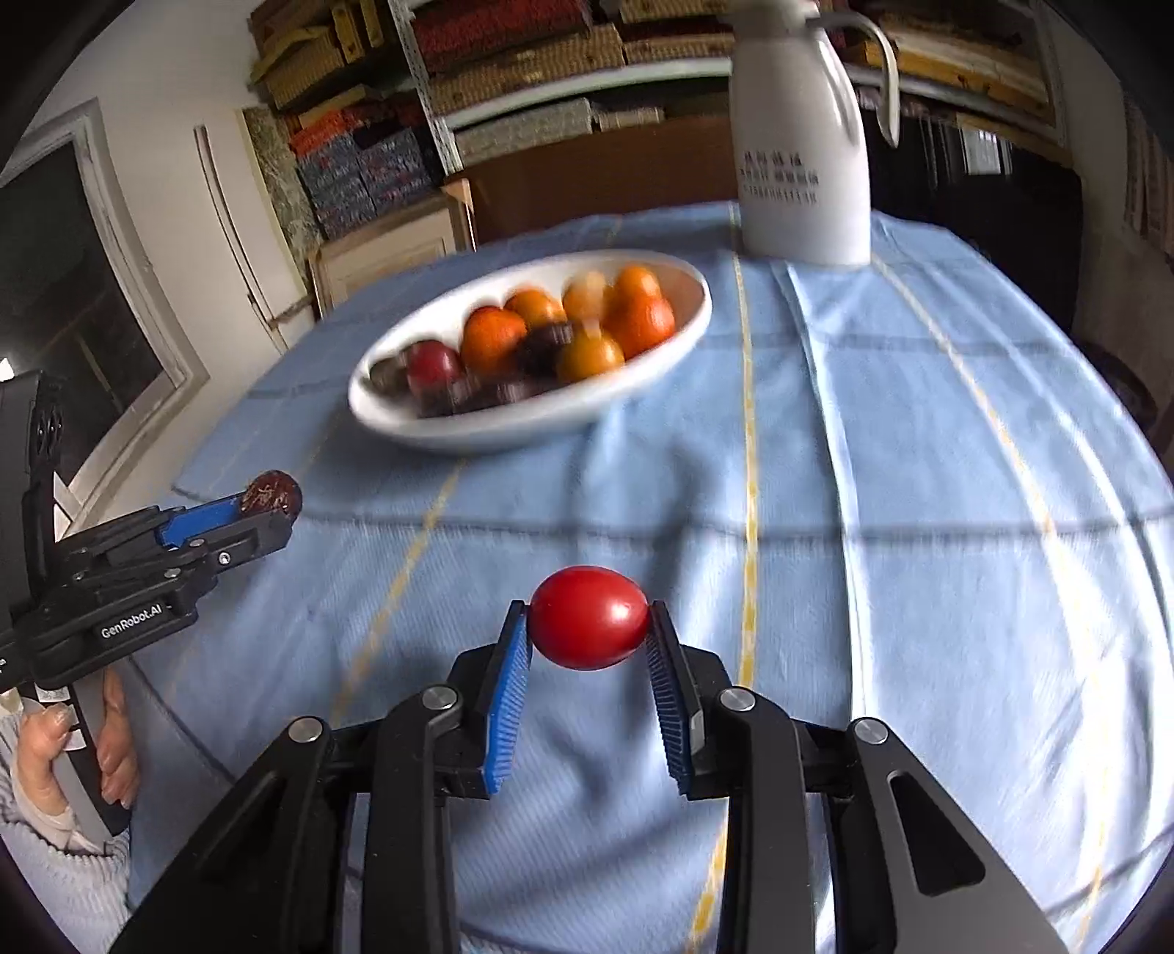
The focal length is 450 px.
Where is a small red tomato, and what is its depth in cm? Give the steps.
Position in the image: (588, 614)
Edge pixels: (575, 668), (600, 567)
Span in pixels = sqrt((600 - 575)^2 + (668 - 567)^2) = 104 px
Physical span ≈ 2.7 cm
Depth = focal length * physical span / span in pixels = 450 * 2.7 / 104 = 11.7 cm
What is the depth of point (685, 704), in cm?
7.4
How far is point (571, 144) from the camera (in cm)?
92.2
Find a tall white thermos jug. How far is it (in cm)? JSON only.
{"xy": [800, 153], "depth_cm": 27.4}
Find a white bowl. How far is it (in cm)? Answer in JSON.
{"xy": [511, 425], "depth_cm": 21.0}
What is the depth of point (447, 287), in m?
0.520
